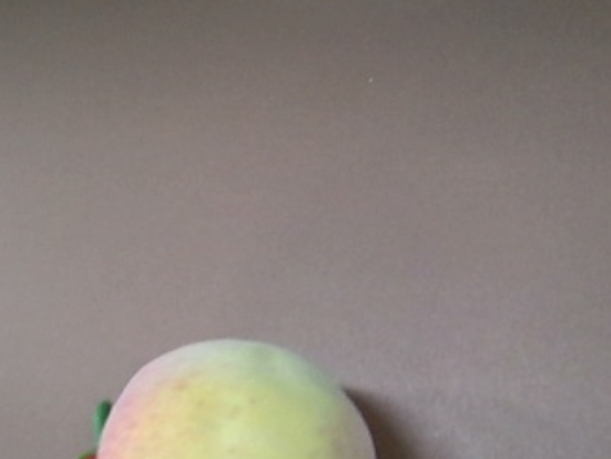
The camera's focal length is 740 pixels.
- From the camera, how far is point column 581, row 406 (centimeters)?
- 19.8 cm.
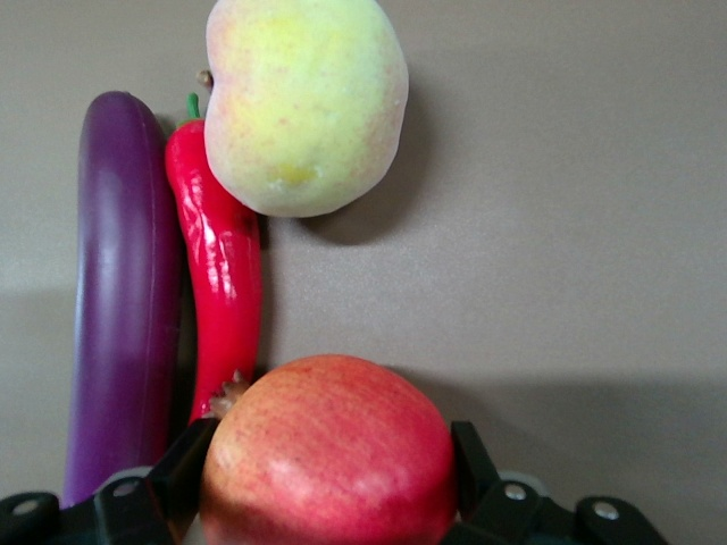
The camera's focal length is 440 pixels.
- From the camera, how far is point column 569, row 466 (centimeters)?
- 16.0 cm.
